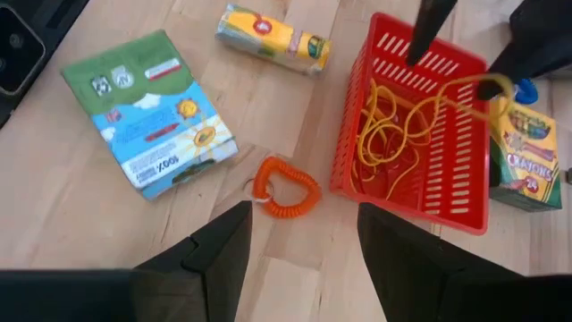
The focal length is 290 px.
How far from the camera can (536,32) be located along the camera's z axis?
17.1 cm

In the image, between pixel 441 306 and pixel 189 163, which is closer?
pixel 441 306

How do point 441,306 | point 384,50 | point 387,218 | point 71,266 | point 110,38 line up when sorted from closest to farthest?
point 441,306 → point 387,218 → point 71,266 → point 110,38 → point 384,50

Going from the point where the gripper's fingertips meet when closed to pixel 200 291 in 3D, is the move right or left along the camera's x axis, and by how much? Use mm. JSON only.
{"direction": "left", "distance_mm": 27}

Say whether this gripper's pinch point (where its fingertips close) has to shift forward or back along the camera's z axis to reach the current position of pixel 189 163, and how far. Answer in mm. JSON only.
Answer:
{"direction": "forward", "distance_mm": 84}

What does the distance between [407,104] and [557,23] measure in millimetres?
117

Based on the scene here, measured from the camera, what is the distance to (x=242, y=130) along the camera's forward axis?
23.7 centimetres

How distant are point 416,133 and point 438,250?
0.756 feet

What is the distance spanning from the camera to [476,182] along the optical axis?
0.714ft

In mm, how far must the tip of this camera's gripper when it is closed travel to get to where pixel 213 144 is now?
112

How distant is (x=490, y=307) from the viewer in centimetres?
4.8

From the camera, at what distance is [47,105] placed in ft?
0.673

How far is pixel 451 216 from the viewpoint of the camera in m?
0.227

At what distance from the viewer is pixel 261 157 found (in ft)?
0.770

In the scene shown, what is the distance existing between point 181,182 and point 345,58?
19.0cm

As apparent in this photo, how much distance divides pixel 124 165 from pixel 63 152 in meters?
0.056

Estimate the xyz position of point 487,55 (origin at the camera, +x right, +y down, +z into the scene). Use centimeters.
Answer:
(24.0, -12.5, 33.7)

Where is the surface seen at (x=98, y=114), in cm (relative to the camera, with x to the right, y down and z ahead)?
(-11.8, -3.1, 18.6)

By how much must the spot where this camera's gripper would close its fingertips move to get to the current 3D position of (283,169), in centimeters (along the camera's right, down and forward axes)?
(-1.0, -1.3, 12.0)

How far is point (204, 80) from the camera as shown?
0.240 m

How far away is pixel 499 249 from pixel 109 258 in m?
0.330

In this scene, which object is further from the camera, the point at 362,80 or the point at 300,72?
the point at 300,72

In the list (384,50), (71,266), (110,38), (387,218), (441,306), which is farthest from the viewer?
(384,50)

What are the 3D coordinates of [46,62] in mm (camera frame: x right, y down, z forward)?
(-172, -73, 210)

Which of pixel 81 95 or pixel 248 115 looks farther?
pixel 248 115

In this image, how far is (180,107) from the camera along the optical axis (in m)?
0.200
